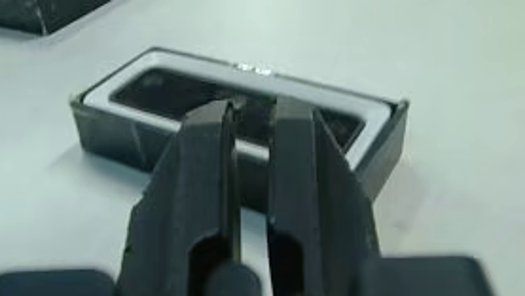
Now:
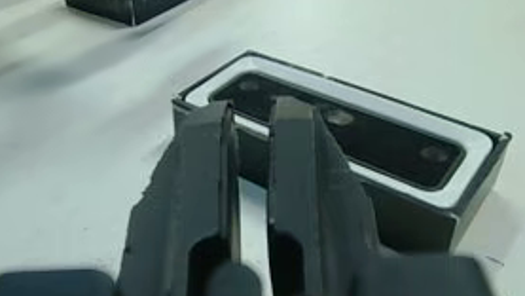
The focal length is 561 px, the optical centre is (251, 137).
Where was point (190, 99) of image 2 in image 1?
[89, 100]
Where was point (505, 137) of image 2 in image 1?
[402, 104]
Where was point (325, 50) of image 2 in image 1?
[240, 40]
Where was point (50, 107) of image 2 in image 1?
out of view
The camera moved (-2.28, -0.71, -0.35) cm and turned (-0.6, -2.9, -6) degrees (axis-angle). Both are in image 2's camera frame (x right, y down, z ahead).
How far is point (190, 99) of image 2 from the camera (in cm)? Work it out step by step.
Same point in image 1: (89, 100)
Lens distortion: small
Without the rotation = (89, 100) rotated by (0.6, 2.9, 6) degrees = (124, 80)
Parallax in x = 124 - 190 = -66 px
Pixels from centre = 124 - 251 = -127 px
Depth = (focal length × move right - pixels from centre × move ahead) / parallax = (561 × (-2.28) - (-127) × (-0.35)) / (-66) = (-1279.08 - 44.45) / (-66) = -1323.53 / (-66) = 20.1 cm
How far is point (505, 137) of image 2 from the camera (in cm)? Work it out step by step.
Same point in image 1: (402, 104)
Lens distortion: small
Without the rotation = (402, 104) rotated by (0.6, 2.9, 6) degrees = (436, 115)
Parallax in x = 436 - 505 = -69 px
Pixels from centre = 436 - 251 = 185 px
Depth = (focal length × move right - pixels from centre × move ahead) / parallax = (561 × (-2.28) - 185 × (-0.35)) / (-69) = (-1279.08 - (-64.75)) / (-69) = -1214.33 / (-69) = 17.6 cm
